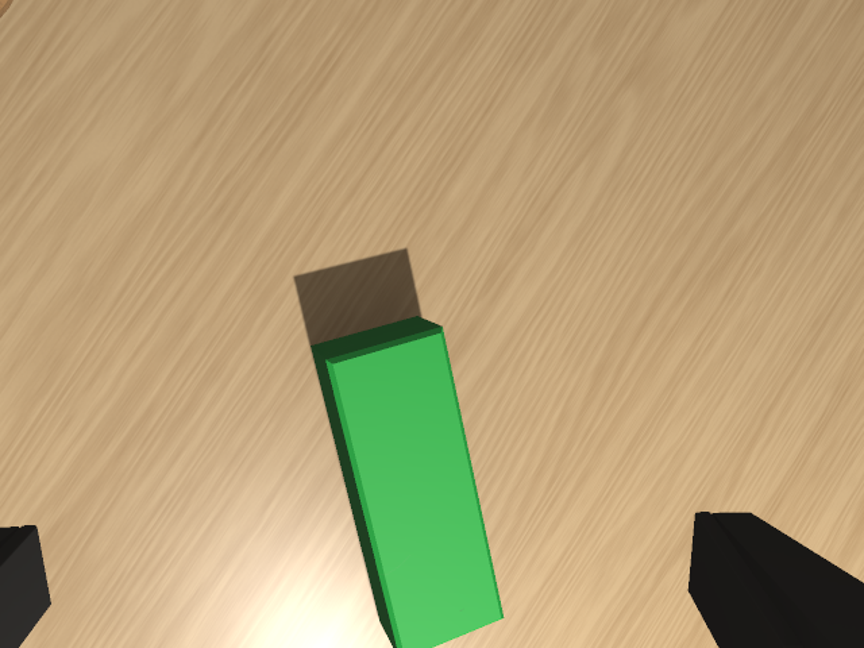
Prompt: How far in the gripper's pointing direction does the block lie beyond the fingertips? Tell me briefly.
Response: Around 8.1cm forward.

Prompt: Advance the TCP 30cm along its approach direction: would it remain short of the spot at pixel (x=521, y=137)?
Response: Nope.

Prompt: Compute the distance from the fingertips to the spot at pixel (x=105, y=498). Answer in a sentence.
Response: The spot at pixel (x=105, y=498) is 11.4cm away.

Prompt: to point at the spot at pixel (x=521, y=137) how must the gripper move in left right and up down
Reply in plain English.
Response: 3.8cm to the right and 5.8cm up to line up with the spot at pixel (x=521, y=137).

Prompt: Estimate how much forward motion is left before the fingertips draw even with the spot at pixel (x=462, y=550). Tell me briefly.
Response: Approximately 8.3cm.

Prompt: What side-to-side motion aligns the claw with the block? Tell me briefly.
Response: Roughly 0.5cm to the right for the block.

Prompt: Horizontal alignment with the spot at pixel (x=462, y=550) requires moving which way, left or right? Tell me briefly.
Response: Right for the spot at pixel (x=462, y=550).

